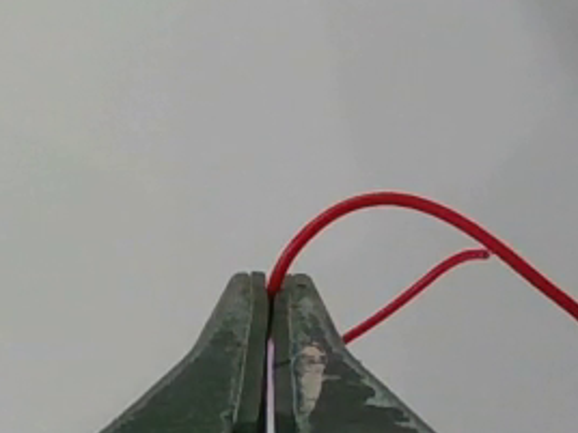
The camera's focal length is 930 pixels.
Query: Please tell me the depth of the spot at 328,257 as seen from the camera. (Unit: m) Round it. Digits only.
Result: 0.75
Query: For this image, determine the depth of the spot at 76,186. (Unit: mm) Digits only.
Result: 739
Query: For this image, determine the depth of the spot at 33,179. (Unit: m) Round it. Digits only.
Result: 0.74
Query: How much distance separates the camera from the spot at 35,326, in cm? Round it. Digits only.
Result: 71
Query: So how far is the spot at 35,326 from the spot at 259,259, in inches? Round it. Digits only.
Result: 7
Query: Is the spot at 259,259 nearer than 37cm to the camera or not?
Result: No
